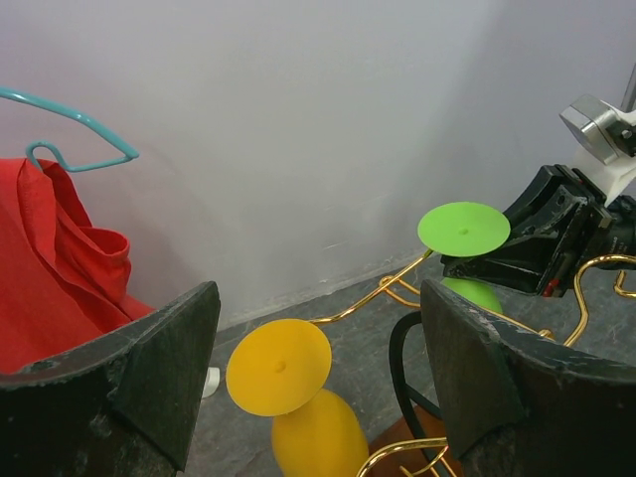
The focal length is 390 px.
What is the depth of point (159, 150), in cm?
45.7
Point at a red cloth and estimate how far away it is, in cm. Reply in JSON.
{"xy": [65, 267], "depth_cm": 33.7}
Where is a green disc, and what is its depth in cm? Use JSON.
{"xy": [458, 229], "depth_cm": 32.8}
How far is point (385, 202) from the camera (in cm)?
60.1
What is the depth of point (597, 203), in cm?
29.0
